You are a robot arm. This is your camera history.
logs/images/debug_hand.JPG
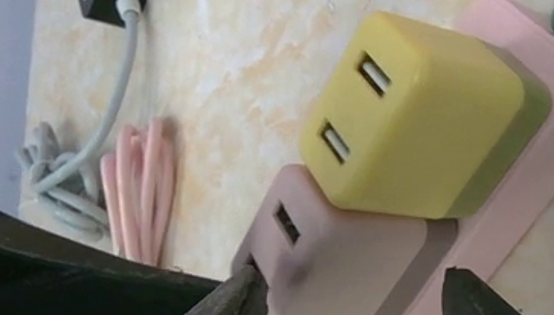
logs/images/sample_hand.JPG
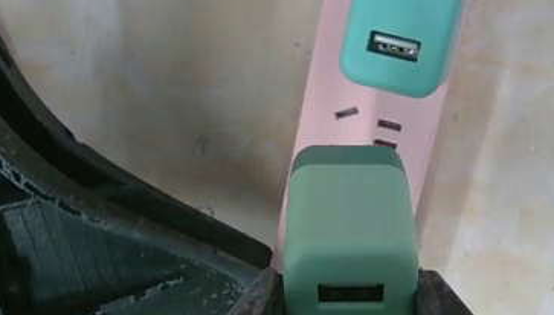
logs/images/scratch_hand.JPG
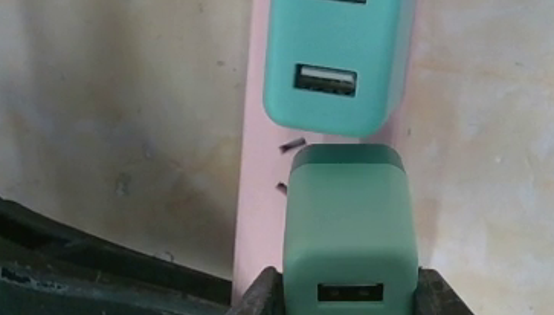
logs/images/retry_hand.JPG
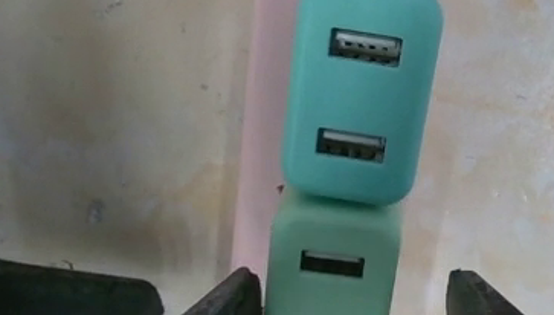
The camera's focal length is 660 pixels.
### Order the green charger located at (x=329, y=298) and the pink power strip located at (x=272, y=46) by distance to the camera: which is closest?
green charger

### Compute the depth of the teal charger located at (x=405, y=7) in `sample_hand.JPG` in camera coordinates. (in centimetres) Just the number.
15.8

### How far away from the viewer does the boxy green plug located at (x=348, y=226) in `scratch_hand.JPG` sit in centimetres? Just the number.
12.4

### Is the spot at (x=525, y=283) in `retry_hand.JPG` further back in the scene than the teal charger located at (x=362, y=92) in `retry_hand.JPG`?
yes

